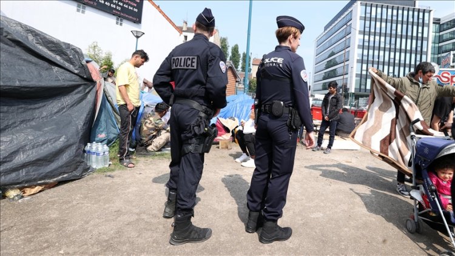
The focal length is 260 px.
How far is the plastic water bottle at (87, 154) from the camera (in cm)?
448.8
